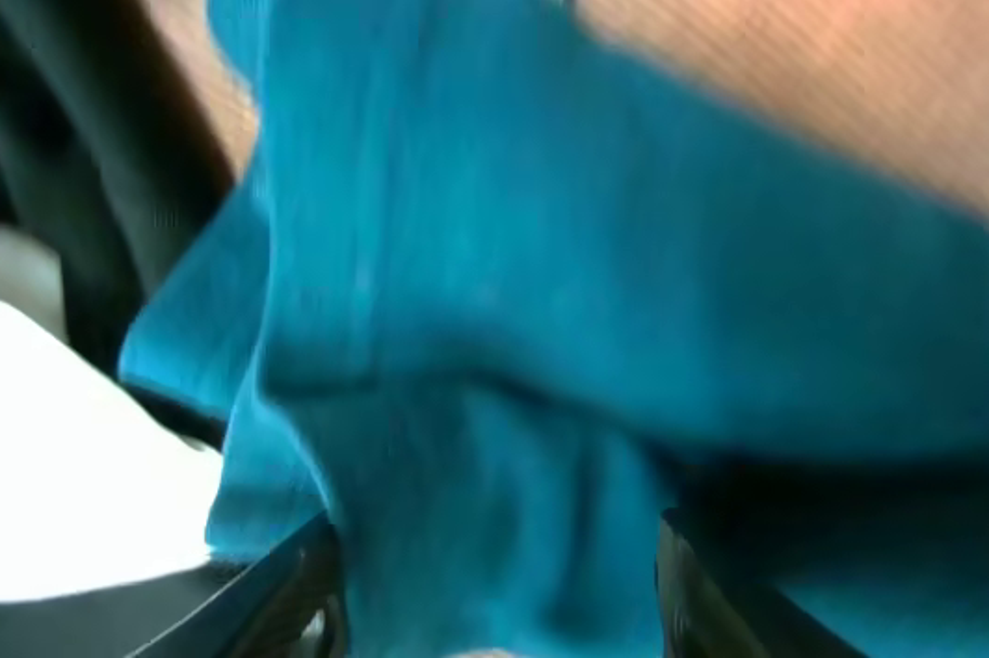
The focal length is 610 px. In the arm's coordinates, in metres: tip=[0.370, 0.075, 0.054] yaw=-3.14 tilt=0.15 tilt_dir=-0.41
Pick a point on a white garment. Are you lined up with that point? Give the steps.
White garment: at (64, 491)
Spot straight below the gripper: (524, 438)
Offset right in the picture ≈ -0.113 m
Offset up in the picture ≈ -0.028 m
Picture right, in the arm's axes = (cos(yaw), sin(yaw)) = (cos(-3.14), sin(-3.14)) = (-1.000, -0.002)
Picture up, in the arm's axes = (-sin(yaw), cos(yaw)) = (0.002, -1.000)
Move = offset right · picture right + offset up · picture up = -0.113 · (-1.000, -0.002) + (-0.028) · (0.002, -1.000) = (0.113, 0.028) m
Goal = tip + move = (0.370, 0.075) + (0.113, 0.028) = (0.483, 0.103) m
Distance to move = √(0.113² + 0.028²) = 0.116 m
Lined up (within 0.02 m)? 0.116 ≥ 0.02, so no
